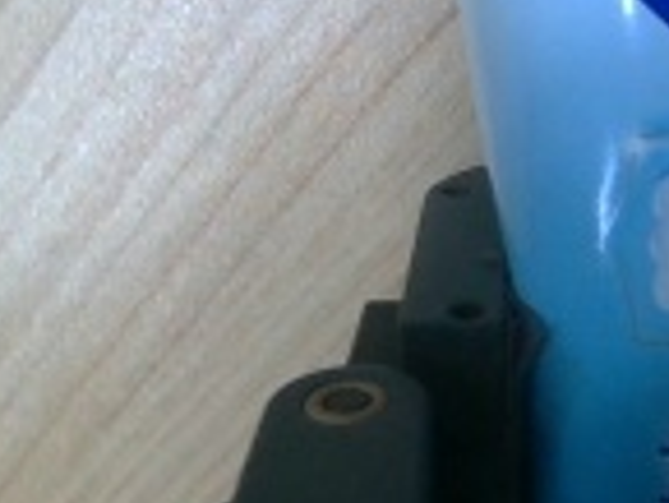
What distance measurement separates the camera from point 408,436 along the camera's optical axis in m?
0.07

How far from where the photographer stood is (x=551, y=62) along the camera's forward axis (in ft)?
0.25

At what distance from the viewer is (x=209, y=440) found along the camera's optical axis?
0.12 m

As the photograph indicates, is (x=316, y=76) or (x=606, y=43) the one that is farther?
(x=316, y=76)

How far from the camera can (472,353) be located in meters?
0.08

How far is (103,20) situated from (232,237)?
27mm

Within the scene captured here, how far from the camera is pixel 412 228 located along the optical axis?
115 millimetres

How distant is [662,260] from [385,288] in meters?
0.04

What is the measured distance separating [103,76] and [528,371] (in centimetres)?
6.0

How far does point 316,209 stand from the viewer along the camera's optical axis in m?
0.12

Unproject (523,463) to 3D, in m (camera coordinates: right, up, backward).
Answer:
(0.016, -0.018, -0.084)

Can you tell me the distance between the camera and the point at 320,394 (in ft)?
0.26

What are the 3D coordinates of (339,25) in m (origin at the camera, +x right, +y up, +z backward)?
(0.001, 0.025, -0.112)

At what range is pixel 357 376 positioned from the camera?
0.08 m

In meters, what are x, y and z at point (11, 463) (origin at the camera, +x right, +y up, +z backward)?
(-0.037, -0.025, -0.129)

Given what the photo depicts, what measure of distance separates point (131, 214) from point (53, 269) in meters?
0.01

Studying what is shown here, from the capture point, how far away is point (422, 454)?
0.07 meters
